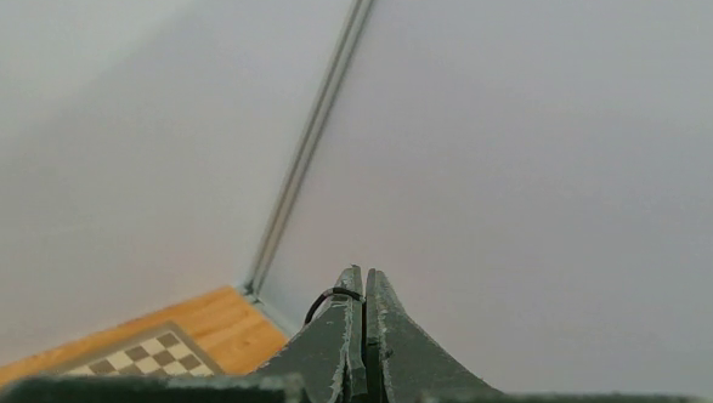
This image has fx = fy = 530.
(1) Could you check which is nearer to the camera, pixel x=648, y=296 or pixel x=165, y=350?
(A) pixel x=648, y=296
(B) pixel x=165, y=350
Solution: A
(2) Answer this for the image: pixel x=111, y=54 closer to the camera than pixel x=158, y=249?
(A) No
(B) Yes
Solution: B
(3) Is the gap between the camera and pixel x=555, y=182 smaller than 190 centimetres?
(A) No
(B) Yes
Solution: B
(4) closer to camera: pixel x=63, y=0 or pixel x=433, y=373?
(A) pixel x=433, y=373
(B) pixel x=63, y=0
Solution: A
